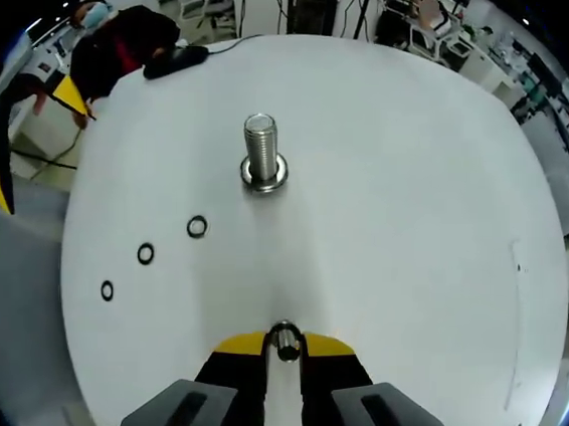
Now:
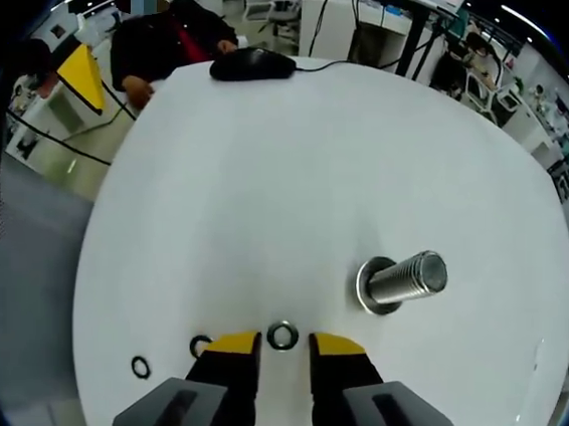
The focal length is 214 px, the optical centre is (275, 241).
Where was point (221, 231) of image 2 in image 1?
[157, 175]
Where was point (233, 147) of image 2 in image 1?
[163, 121]
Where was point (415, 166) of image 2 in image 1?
[311, 95]
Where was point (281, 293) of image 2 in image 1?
[199, 202]
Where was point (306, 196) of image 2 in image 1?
[213, 136]
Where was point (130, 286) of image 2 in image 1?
[100, 236]
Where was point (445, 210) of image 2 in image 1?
[344, 119]
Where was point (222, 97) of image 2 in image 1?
[154, 91]
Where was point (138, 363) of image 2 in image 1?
[109, 294]
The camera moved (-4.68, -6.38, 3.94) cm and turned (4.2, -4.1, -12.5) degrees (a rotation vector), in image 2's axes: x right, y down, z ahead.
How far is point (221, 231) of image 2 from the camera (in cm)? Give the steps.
In image 1: (157, 175)
Lens distortion: too large to triangulate
Estimated depth ≈ 14.4 cm
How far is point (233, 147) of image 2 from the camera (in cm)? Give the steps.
In image 1: (163, 121)
Lens distortion: too large to triangulate
Estimated depth ≈ 16.9 cm
